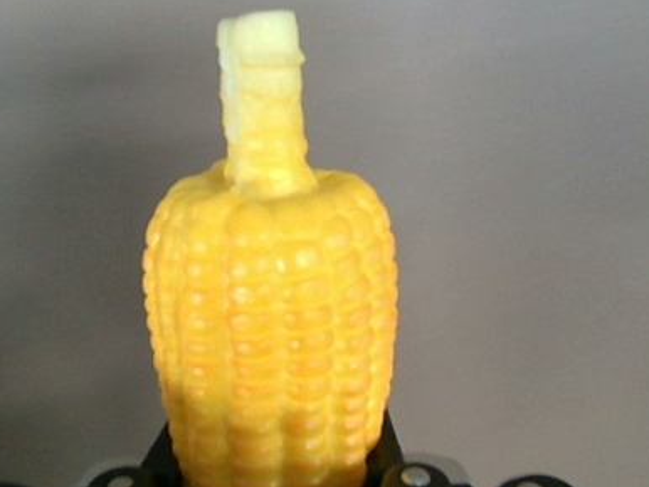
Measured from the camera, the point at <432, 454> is 34.8 centimetres away.
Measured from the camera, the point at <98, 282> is 29.9 centimetres away.
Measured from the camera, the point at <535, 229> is 29.9 centimetres away.
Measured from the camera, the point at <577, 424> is 34.7 centimetres away.
